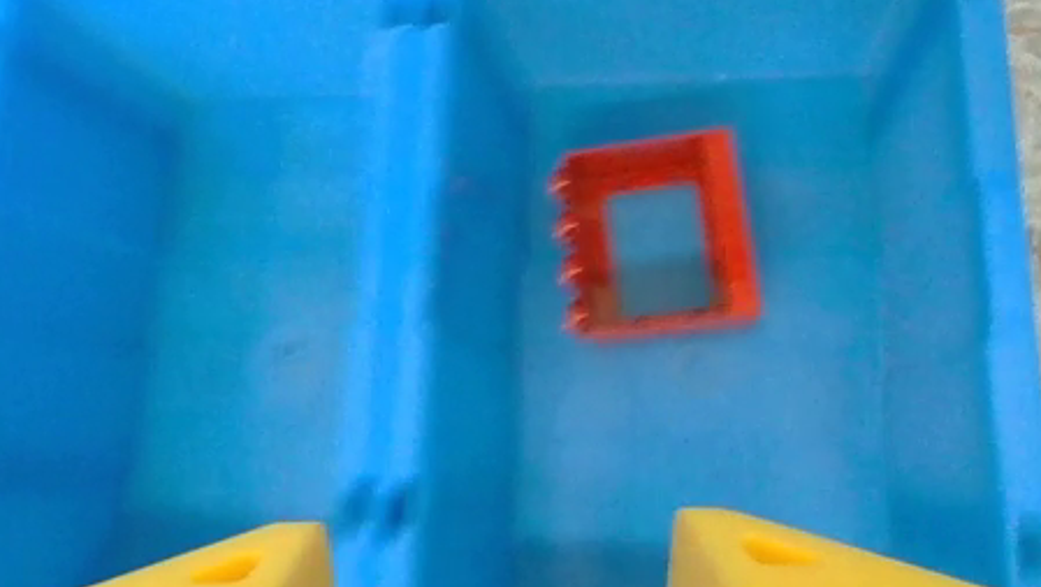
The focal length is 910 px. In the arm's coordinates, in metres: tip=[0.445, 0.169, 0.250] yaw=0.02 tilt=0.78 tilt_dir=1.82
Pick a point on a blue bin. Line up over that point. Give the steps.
Blue bin: at (998, 237)
Where the gripper would land: (652, 521)
Error right in the picture ≈ 0.090 m
Error up in the picture ≈ 0.061 m
Picture right, in the arm's axes = (cos(yaw), sin(yaw)) = (cos(0.02), sin(0.02)) = (1.000, 0.020)
Picture up, in the arm's axes = (-sin(yaw), cos(yaw)) = (-0.020, 1.000)
Move = error right × picture right + error up × picture up = 0.090 × (1.000, 0.020) + 0.061 × (-0.020, 1.000) = (0.089, 0.063) m
Target = tip + move = (0.445, 0.169) + (0.089, 0.063) = (0.534, 0.232) m
Distance to move = √(0.089² + 0.063²) = 0.109 m
Lined up to begin with (within 0.02 m)? 0.109 ≥ 0.02, so no
